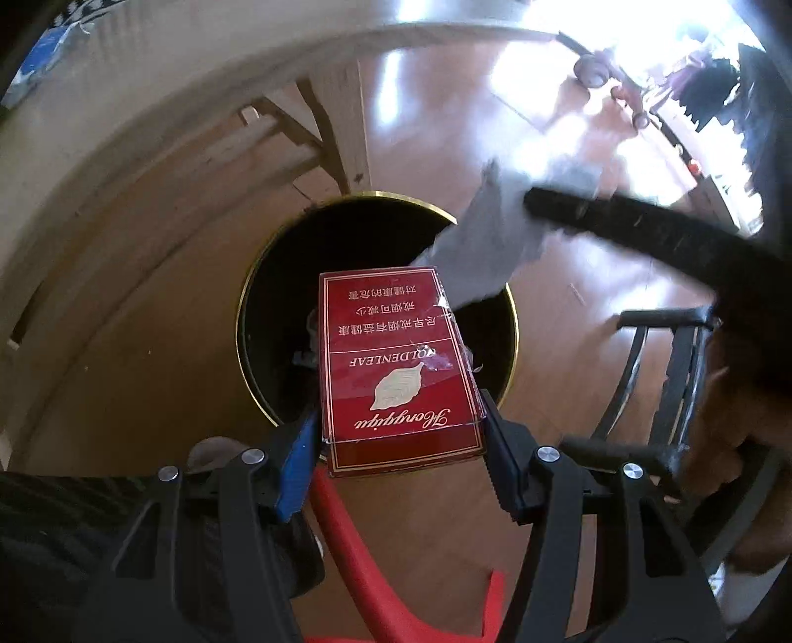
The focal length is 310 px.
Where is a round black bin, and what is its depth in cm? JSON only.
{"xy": [277, 297], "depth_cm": 28.9}
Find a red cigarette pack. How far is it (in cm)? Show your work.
Location: (396, 366)
Opposite edges: (318, 376), (469, 363)
Span in pixels = sqrt((469 - 318)^2 + (376 - 363)^2) = 152 px
Real span: about 5.8 cm
Depth = focal length * real span / span in pixels = 310 * 5.8 / 152 = 11.8 cm
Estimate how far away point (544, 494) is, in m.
0.06
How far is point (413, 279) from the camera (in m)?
0.14
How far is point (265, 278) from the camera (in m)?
0.26
